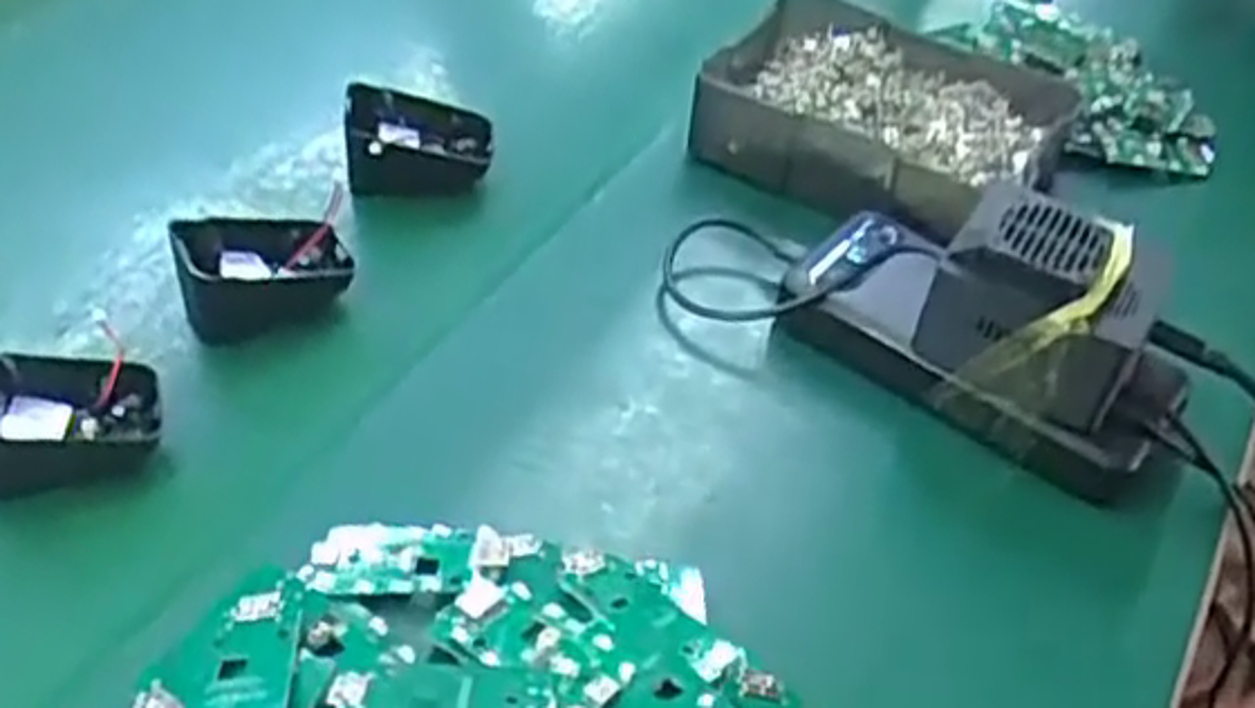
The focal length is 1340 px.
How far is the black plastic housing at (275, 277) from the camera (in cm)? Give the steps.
Endpoints: (176, 275), (354, 275)
Actual size ≈ 7.3 cm
Apparent size = 354 − 176 = 178 px
Depth = focal length × actual size ÷ apparent size = 1340 × 7.3 ÷ 178 = 55.0 cm
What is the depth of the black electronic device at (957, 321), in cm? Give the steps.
Endpoints: (847, 220), (1185, 409)
Actual size ≈ 15.0 cm
Apparent size = √((1185 − 847)² + (409 − 220)²) = 387 px
Depth = focal length × actual size ÷ apparent size = 1340 × 15.0 ÷ 387 = 51.9 cm
